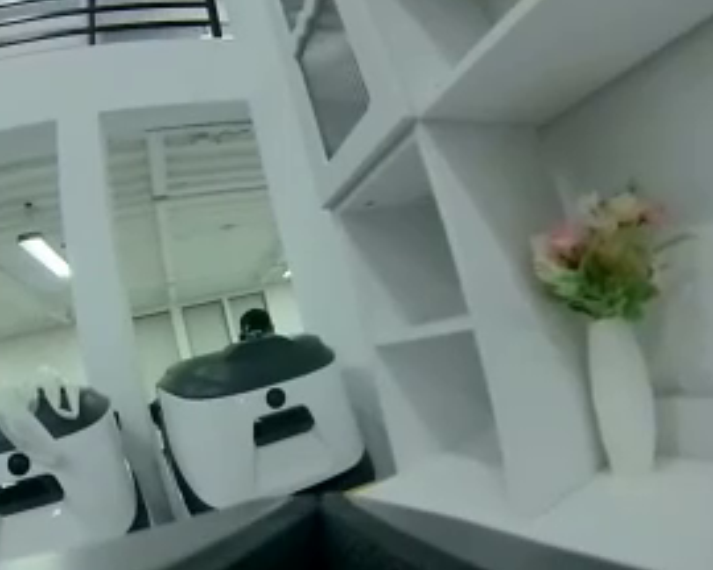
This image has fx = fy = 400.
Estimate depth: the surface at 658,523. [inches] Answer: Around 12.6 inches.
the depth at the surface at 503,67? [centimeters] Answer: Roughly 38.8 centimeters from the viewpoint.
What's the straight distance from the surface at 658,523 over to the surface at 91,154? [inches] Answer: approx 85.7 inches
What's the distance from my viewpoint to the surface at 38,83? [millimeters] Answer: It's roughly 1502 millimeters from the lens.
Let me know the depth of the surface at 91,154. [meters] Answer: 1.584 meters, roughly.
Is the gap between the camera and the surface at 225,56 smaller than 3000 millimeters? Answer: yep
